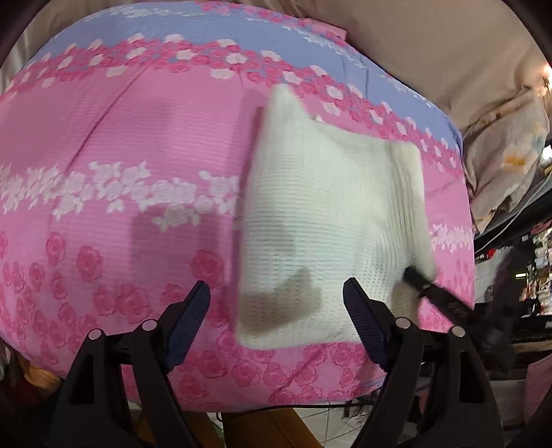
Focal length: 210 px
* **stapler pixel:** Not in this picture
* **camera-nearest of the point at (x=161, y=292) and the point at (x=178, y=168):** point at (x=161, y=292)
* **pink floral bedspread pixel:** (x=120, y=172)
